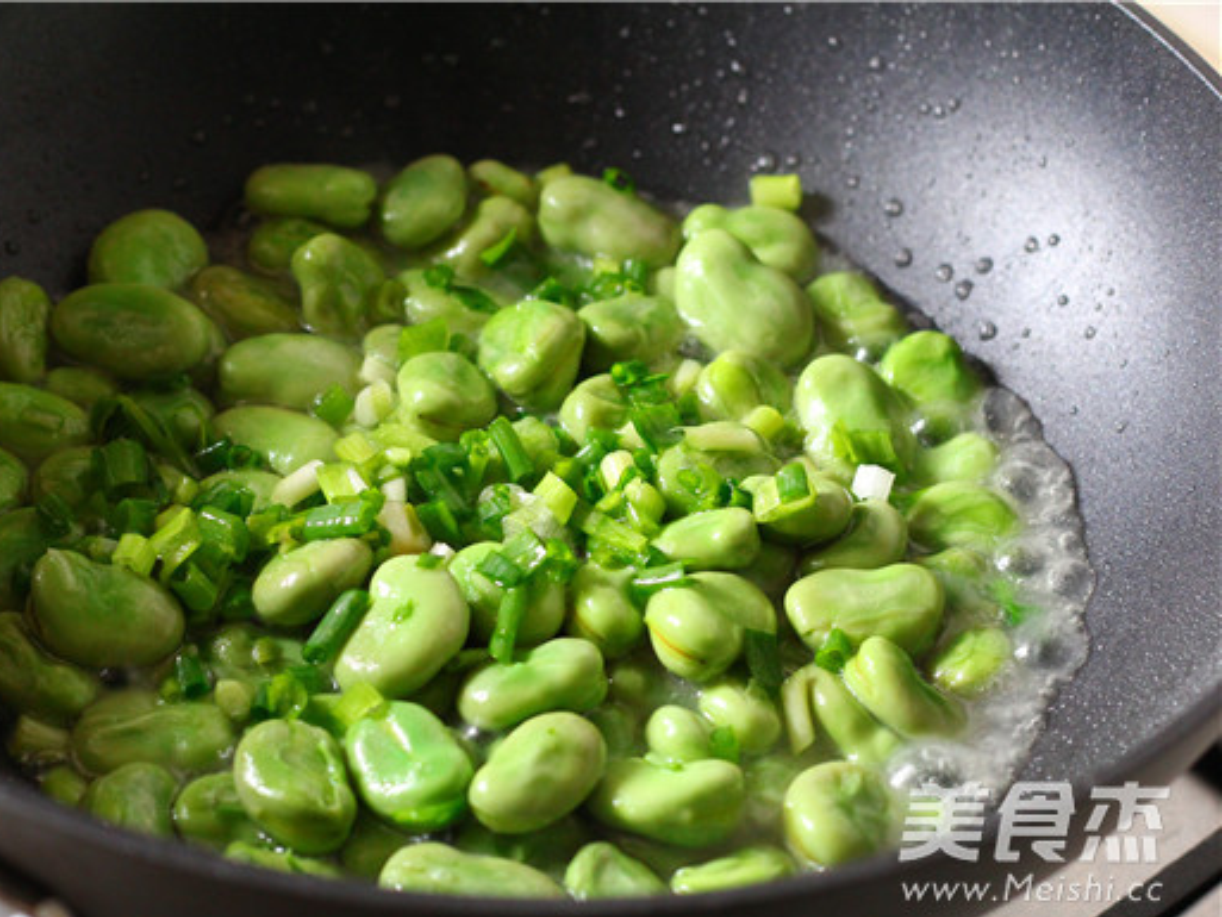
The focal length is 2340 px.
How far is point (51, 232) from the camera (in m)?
0.412
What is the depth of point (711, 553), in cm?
35.1
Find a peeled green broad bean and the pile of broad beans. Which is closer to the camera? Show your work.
Peeled green broad bean: pixel (463, 875), depth ≈ 30.7 cm
Pile of broad beans: pixel (470, 537), depth ≈ 36.8 cm
Comparison: 30.7 < 36.8
Answer: peeled green broad bean
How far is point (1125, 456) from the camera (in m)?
0.385
